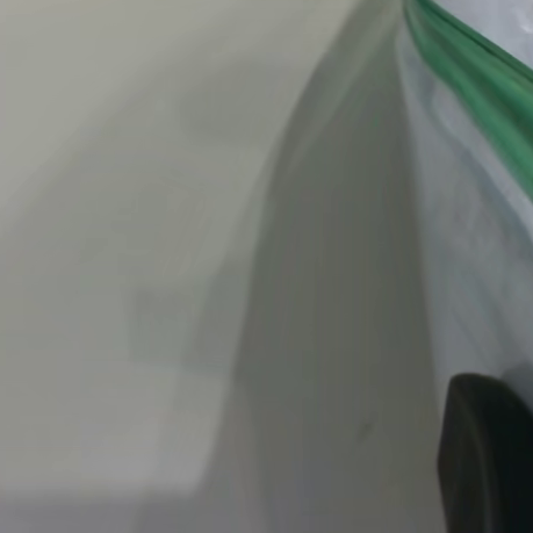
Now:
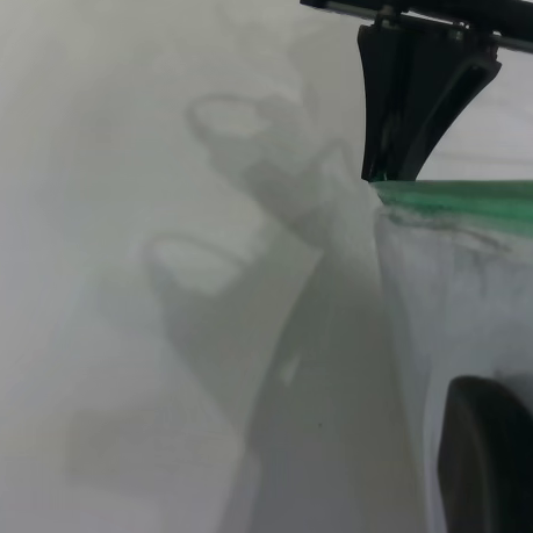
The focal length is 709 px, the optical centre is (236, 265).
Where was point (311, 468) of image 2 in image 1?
[460, 284]
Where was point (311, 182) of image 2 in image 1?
out of view
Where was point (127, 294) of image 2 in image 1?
[298, 45]
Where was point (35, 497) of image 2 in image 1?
[166, 232]
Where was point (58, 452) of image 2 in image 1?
[197, 194]
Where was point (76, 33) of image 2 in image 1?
out of view
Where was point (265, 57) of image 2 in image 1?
out of view
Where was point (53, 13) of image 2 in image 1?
out of view
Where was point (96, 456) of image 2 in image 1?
[235, 209]
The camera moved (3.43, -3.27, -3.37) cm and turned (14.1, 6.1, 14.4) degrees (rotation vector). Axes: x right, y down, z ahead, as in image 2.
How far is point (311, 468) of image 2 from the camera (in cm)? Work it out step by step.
Same point in image 1: (460, 284)
Lens distortion: small
Corrected for the turn = (460, 284) rotated by (-14.1, -6.1, -14.4) degrees = (404, 411)
Parallax in x = 404 - 311 = 93 px
Pixels from centre = 404 - 236 = 168 px
Depth = (focal length × move right - pixels from centre × move ahead) / parallax = (709 × 3.43 - 168 × (-3.37)) / 93 = (2431.87 - (-566.16)) / 93 = 2998.03 / 93 = 32.2 cm
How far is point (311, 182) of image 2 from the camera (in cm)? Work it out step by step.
Same point in image 1: out of view, so can't triangulate
Estimated depth ≈ 42.8 cm
